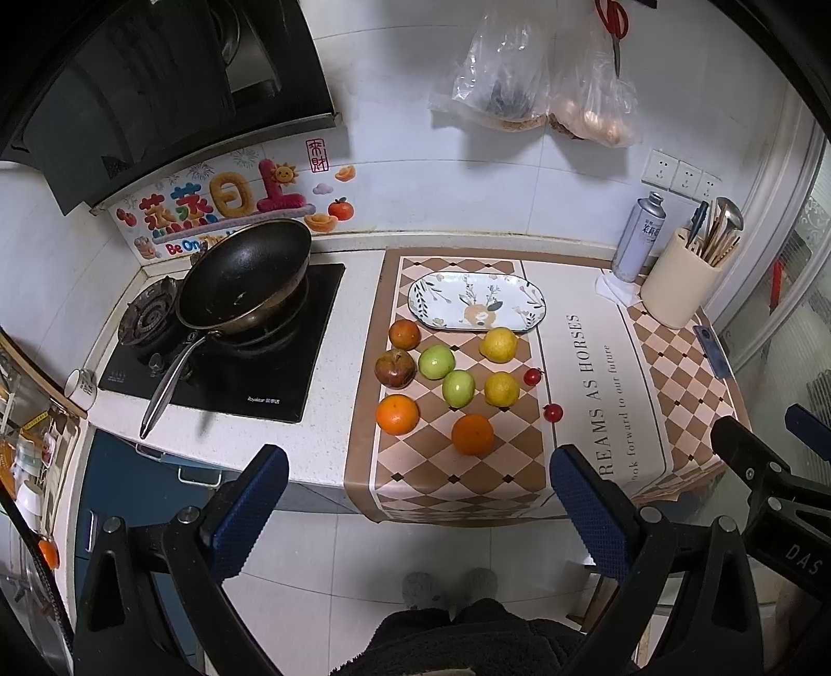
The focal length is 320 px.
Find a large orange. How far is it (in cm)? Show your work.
Pixel: (396, 414)
Edge pixels: (375, 414), (419, 414)
Apparent span = 419 - 375 = 44 px
Real span: about 6.6 cm
Distance from the camera = focal length * real span / apparent span = 320 * 6.6 / 44 = 48.0 cm
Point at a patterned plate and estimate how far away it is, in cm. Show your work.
Pixel: (451, 301)
Edge pixels: (408, 299), (545, 304)
Apparent span = sqrt((545 - 408)^2 + (304 - 299)^2) = 137 px
Real span: about 27.9 cm
Distance from the camera = focal length * real span / apparent span = 320 * 27.9 / 137 = 65.2 cm
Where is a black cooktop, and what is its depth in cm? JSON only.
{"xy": [266, 386], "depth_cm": 54.4}
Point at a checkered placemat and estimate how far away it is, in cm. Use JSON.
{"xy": [422, 480], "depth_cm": 44.7}
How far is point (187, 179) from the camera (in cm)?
56.3
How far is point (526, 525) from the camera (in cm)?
105.4
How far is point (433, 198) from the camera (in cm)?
65.5
